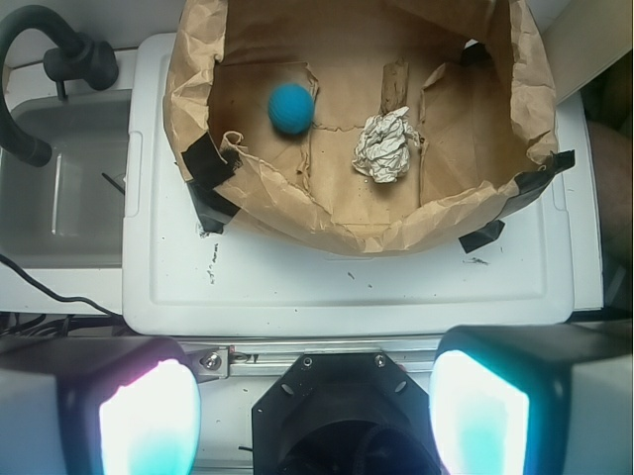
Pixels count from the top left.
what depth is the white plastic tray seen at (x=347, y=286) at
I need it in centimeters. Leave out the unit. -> 28.8
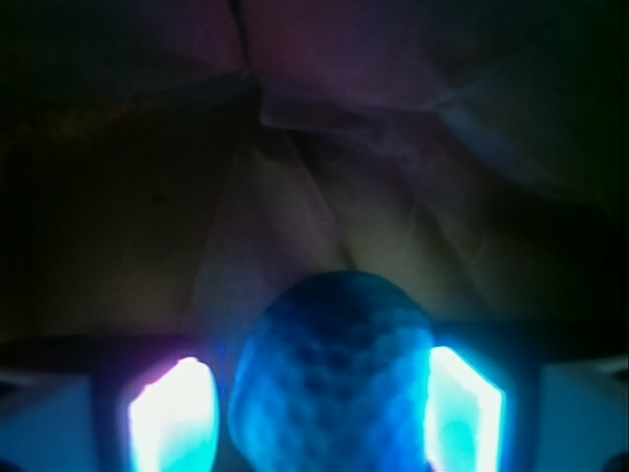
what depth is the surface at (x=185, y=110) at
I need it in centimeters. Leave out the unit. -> 8.7
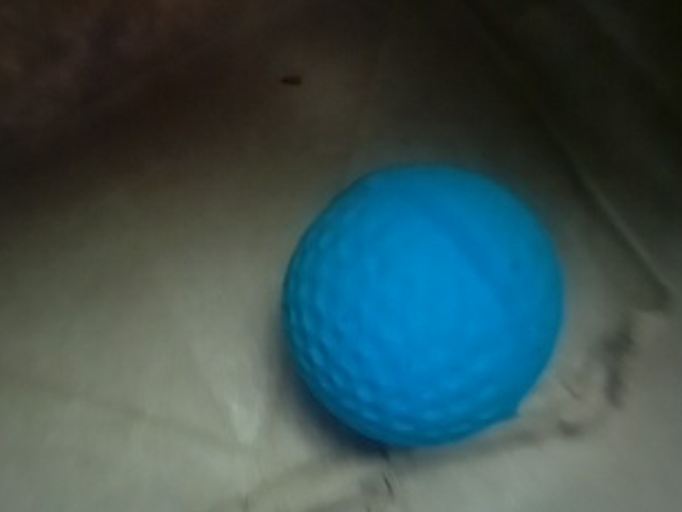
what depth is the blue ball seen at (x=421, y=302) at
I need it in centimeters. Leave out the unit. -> 10.8
